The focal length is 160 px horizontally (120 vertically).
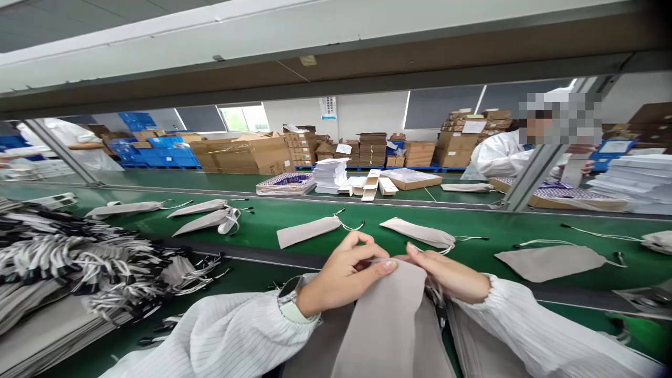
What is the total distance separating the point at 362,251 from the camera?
0.622ft

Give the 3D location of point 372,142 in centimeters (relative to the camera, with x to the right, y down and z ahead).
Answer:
(61.7, -121.0, 312.7)

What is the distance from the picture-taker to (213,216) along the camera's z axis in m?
0.479

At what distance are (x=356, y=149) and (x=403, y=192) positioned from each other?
108.34 inches

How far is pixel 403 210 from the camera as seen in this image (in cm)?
57.7

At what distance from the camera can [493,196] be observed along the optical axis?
68.3 cm

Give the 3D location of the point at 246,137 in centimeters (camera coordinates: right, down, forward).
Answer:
(-71.0, -53.6, 123.6)

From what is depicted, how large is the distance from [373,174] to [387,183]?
0.082 meters

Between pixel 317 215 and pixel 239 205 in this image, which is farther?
pixel 239 205

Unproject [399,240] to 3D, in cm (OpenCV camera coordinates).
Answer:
(15.6, 17.5, 43.0)

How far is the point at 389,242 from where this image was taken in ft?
1.407

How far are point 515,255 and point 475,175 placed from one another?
82.8 cm

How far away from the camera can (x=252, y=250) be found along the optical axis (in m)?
0.416

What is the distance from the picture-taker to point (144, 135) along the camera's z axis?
15.679 feet

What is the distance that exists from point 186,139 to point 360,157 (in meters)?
5.268

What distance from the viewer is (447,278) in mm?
178

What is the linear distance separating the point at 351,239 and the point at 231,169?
134.3cm

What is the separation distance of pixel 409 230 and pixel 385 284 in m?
0.286

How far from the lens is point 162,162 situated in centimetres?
595.2
